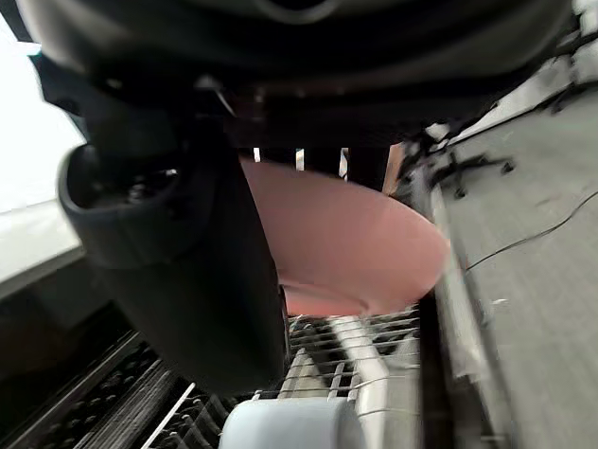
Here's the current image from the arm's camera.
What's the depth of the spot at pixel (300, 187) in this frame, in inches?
roughly 3.6 in
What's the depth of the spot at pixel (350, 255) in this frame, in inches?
roughly 3.9 in
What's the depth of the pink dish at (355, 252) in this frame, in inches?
roughly 3.9 in
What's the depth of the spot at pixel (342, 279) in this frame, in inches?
roughly 4.0 in
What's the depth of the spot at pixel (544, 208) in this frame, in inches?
roughly 42.9 in
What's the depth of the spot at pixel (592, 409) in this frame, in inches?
roughly 18.8 in
